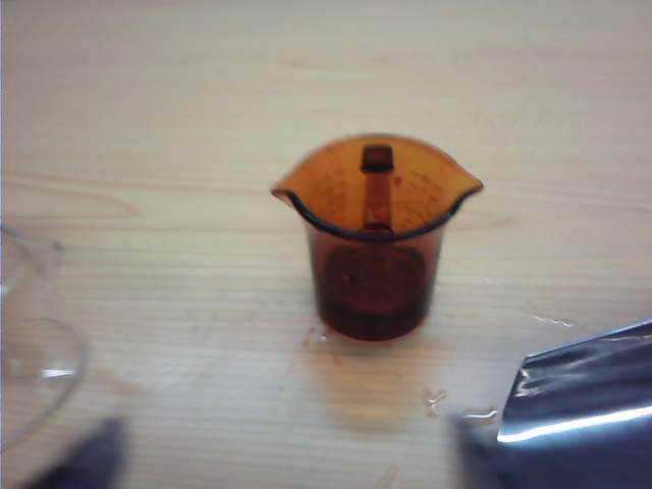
Counting only the direction the gripper points, the amber measuring cup seen at (376, 245) is ahead of the jaw tips by 6.1 cm.
To line up with the amber measuring cup seen at (376, 245), the gripper must shift right.
